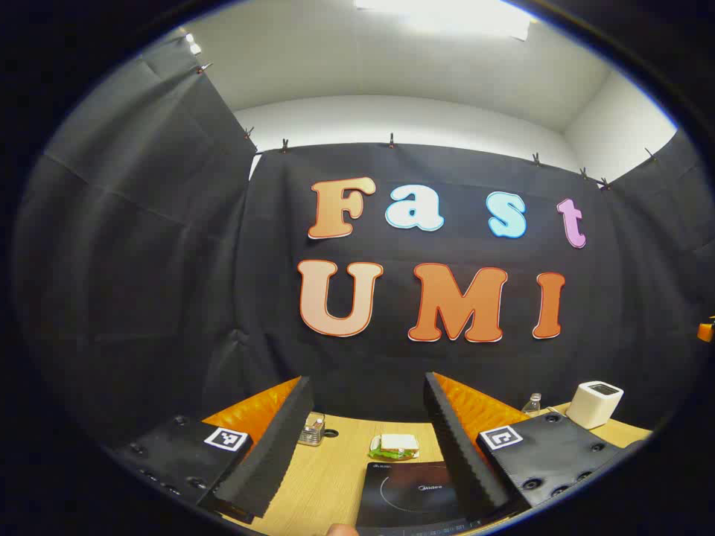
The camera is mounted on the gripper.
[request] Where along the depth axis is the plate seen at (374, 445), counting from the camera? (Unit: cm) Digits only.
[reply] 50.8
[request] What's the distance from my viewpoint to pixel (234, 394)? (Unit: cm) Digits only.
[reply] 69.6
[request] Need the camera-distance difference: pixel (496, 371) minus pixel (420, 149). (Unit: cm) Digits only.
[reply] -21.0
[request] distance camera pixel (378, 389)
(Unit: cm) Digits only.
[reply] 76.0
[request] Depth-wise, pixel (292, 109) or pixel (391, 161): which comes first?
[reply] pixel (391, 161)
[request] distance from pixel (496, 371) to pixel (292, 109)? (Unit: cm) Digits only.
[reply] 253.3
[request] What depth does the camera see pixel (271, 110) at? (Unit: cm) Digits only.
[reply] 167.3
